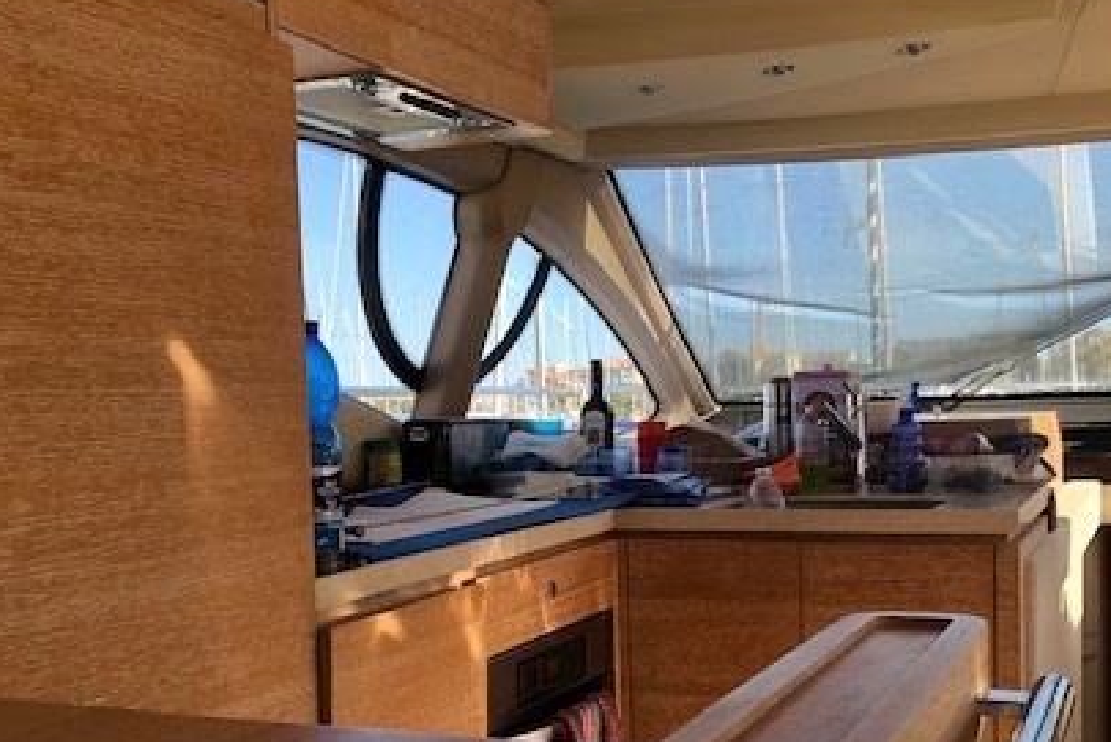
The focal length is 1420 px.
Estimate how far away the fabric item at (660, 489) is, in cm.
310.0
